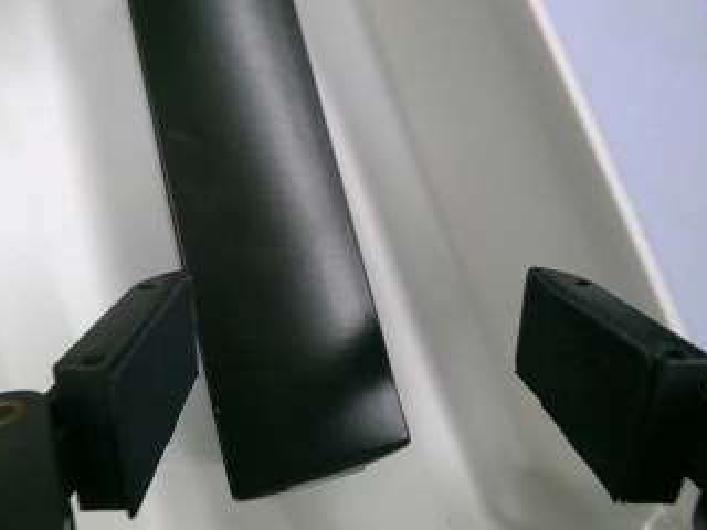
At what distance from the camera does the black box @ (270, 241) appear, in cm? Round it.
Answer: 13 centimetres
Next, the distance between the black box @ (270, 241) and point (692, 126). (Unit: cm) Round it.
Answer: 28 centimetres
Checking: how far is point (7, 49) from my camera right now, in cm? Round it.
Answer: 17 centimetres
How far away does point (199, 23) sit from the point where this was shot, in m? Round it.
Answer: 0.13 metres
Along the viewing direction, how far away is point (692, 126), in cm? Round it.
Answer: 29 centimetres
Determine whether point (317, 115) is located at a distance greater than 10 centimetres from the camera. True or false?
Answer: true
